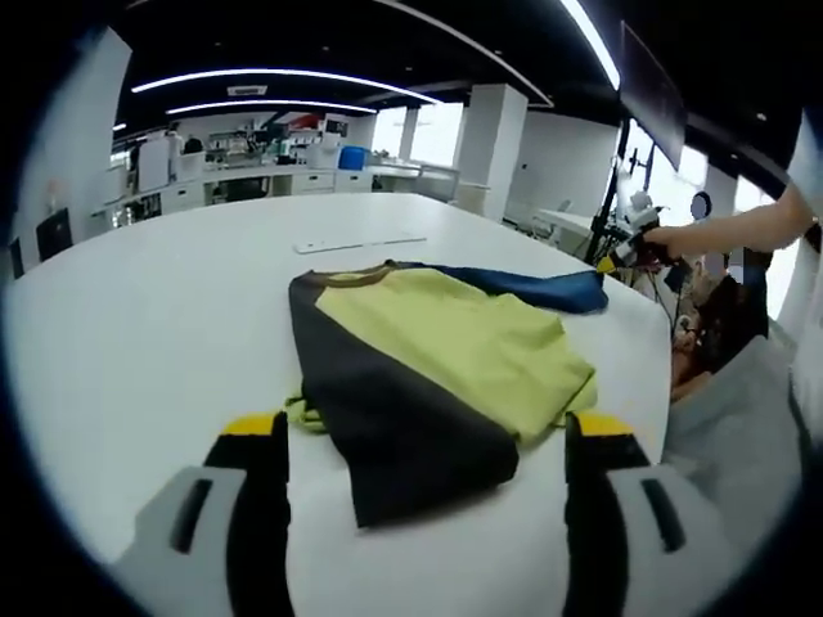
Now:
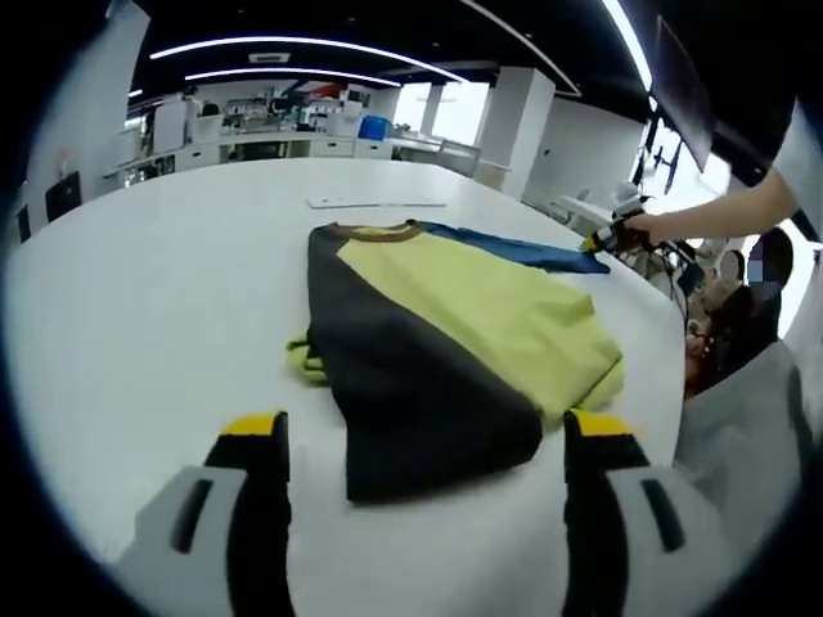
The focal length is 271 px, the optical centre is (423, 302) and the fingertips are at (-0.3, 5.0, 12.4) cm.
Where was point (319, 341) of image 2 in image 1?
[313, 392]
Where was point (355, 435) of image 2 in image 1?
[357, 472]
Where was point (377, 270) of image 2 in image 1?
[355, 318]
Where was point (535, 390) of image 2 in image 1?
[510, 416]
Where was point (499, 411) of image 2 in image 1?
[476, 440]
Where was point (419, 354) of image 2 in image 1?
[401, 397]
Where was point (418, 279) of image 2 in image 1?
[393, 322]
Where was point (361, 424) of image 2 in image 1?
[361, 462]
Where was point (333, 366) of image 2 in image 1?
[329, 414]
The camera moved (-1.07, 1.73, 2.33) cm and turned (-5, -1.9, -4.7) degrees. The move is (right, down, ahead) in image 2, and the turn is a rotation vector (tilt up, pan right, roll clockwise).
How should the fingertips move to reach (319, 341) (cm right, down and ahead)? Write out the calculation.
In image 1: (313, 392)
Lens distortion: too large to triangulate
Depth ≈ 16.4 cm
Right of the camera ≈ -6.7 cm
Down from the camera ≈ 2.5 cm
From the fingertips = (right, down, depth) - fingertips = (-6.7, 2.5, 16.4) - (-0.3, 5.0, 12.4) = (-6.4, -2.5, 4.0) cm
Between the fingers? no
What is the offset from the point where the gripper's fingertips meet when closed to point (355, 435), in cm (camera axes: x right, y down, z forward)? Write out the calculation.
In image 1: (357, 472)
Lens distortion: too large to triangulate
Depth ≈ 13.4 cm
Right of the camera ≈ -3.8 cm
Down from the camera ≈ 7.4 cm
From the fingertips = (right, down, depth) - fingertips = (-3.8, 7.4, 13.4) - (-0.3, 5.0, 12.4) = (-3.5, 2.4, 1.0) cm
Between the fingers? no
